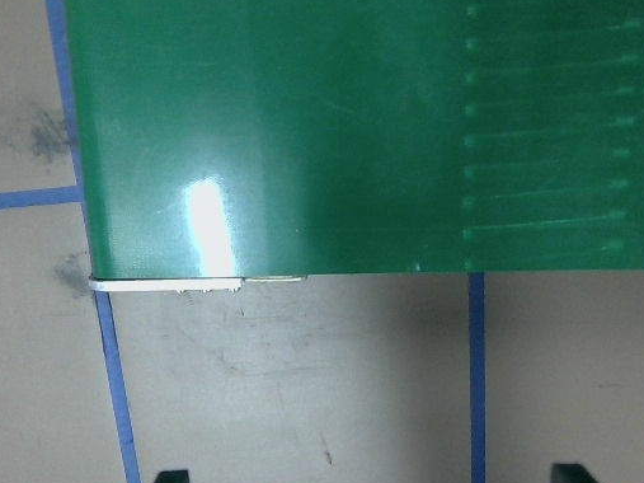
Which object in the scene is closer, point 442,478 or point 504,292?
point 504,292

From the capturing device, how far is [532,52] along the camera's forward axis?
290 mm

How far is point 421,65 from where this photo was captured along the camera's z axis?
0.291 metres

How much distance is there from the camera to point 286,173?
0.299 meters

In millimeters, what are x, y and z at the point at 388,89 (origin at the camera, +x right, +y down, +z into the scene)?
(32, -75, 293)

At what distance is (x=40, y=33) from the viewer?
1.153 feet

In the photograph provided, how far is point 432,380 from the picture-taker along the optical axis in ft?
1.279

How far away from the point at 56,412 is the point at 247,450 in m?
0.133

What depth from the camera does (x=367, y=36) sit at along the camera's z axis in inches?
11.34

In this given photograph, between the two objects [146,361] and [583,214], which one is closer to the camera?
[583,214]

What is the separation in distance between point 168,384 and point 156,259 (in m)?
0.125

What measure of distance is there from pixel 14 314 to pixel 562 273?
1.173 feet

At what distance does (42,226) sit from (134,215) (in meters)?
0.108

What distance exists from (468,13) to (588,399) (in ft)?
0.864

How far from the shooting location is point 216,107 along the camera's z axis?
0.965ft

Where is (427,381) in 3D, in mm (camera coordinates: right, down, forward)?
(71, 94, 390)

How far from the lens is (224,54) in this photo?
29.0cm

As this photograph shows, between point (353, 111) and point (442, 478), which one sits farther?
point (442, 478)

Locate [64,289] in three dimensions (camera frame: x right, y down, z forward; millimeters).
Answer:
(-168, 31, 382)

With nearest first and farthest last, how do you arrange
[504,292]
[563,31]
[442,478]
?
1. [563,31]
2. [504,292]
3. [442,478]

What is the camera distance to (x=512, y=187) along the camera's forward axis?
299 millimetres

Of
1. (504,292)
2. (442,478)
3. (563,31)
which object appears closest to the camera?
(563,31)

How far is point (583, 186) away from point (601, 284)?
0.106 meters
